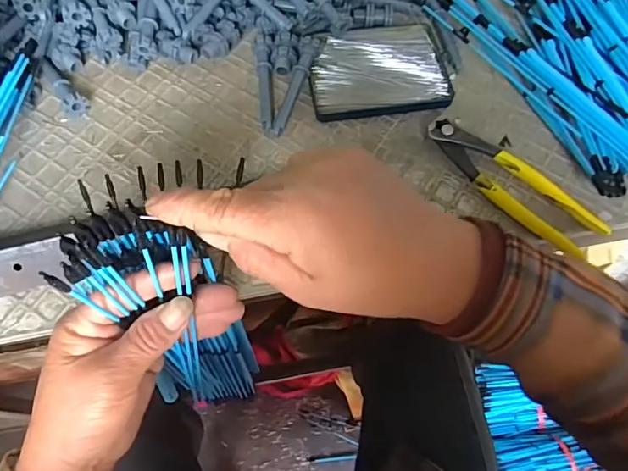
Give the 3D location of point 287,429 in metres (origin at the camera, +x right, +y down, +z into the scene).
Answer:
(-0.056, 0.411, 1.020)

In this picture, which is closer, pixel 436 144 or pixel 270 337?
pixel 436 144

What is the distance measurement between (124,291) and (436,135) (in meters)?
0.286

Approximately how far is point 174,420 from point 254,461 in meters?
0.557

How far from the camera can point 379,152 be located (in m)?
0.423

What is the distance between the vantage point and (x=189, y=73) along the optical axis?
448 mm

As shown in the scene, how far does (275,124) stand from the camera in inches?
16.41

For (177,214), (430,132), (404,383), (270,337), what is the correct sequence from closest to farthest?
(177,214) → (430,132) → (404,383) → (270,337)

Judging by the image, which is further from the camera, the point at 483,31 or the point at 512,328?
the point at 483,31

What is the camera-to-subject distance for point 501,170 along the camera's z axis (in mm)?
416

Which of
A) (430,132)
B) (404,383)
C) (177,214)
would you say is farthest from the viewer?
(404,383)

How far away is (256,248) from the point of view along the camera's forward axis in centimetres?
21.4

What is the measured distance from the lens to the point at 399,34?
0.473 metres

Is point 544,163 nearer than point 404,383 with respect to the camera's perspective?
Yes

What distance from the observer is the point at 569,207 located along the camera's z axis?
0.395 m

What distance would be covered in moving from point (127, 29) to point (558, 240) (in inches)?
16.25

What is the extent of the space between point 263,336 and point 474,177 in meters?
0.739

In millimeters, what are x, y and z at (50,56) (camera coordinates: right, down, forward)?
(-234, -159, 428)

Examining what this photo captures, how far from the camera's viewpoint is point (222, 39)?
443 millimetres

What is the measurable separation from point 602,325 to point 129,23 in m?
0.434

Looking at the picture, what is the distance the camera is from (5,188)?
388mm

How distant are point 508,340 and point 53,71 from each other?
43.4cm

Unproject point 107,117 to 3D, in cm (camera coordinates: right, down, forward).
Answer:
(-18.3, -10.5, 42.5)
